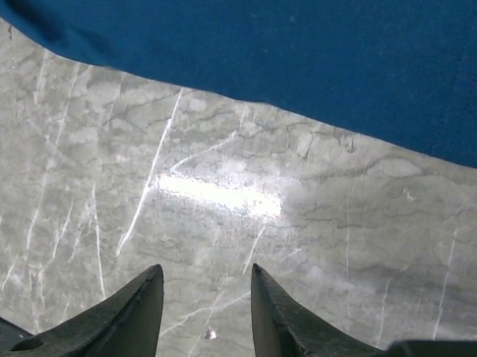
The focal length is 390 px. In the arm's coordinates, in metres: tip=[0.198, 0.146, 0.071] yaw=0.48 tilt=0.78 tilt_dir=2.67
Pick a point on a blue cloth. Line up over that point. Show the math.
Blue cloth: at (420, 72)
Where the gripper would land: (270, 235)
Offset right in the picture ≈ 0.062 m
Offset up in the picture ≈ 0.076 m
Picture right, in the arm's axes = (cos(yaw), sin(yaw)) = (cos(0.48), sin(0.48)) = (0.887, 0.462)
Picture up, in the arm's axes = (-sin(yaw), cos(yaw)) = (-0.462, 0.887)
Move = offset right × picture right + offset up × picture up = 0.062 × (0.887, 0.462) + 0.076 × (-0.462, 0.887) = (0.020, 0.096) m
Goal = tip + move = (0.198, 0.146) + (0.020, 0.096) = (0.218, 0.242) m
Length of the move = √(0.020² + 0.096²) = 0.098 m
Lined up before the move (within 0.02 m)? 0.098 ≥ 0.02, so no
